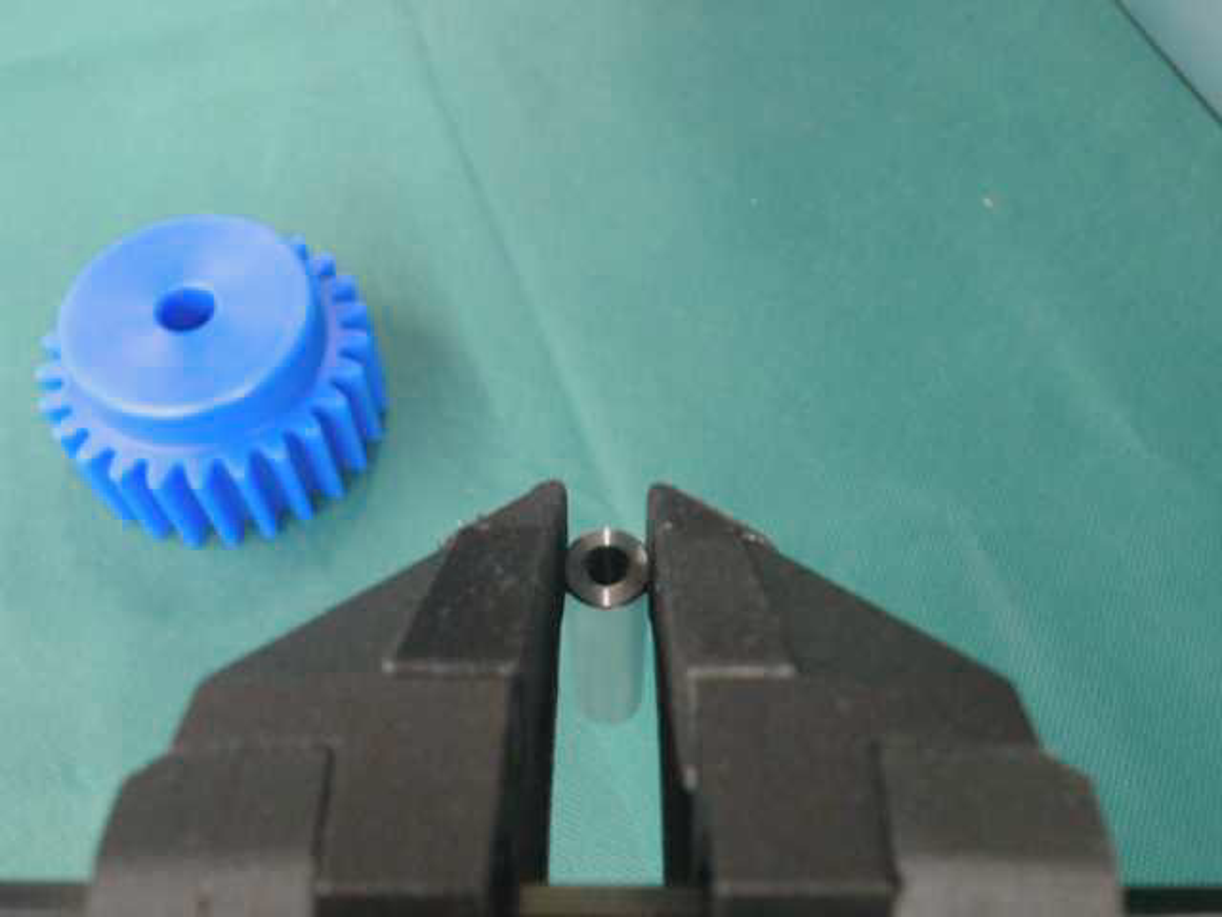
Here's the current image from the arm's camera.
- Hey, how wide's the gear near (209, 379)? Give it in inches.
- ~3.0 in
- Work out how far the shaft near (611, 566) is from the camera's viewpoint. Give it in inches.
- ~6.1 in
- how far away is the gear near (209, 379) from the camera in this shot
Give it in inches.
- ~10.8 in
